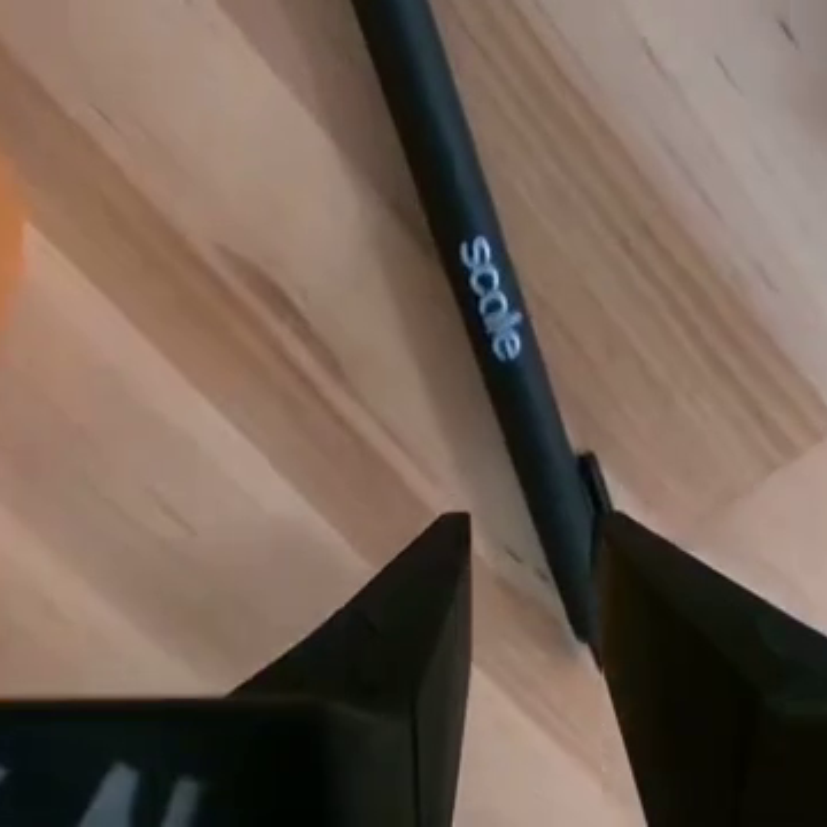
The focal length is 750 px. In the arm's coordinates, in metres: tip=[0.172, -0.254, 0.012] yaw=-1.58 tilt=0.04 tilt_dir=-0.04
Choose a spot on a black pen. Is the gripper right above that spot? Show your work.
Black pen: at (508, 331)
Where the gripper would land: (530, 483)
Gap right in the picture ~ -0.004 m
Gap up in the picture ~ 0.027 m
Picture right, in the arm's axes = (cos(yaw), sin(yaw)) = (cos(-1.58), sin(-1.58)) = (-0.009, -1.000)
Picture up, in the arm's axes = (-sin(yaw), cos(yaw)) = (1.000, -0.009)
Move = gap right * picture right + gap up * picture up = -0.004 * (-0.009, -1.000) + 0.027 * (1.000, -0.009) = (0.027, 0.004) m
Target = tip + move = (0.172, -0.254) + (0.027, 0.004) = (0.199, -0.250) m
Distance to move = sqrt(0.027**2 + 0.004**2) = 0.027 m
Lined up (within 0.02 m)? 0.027 >= 0.02, so no
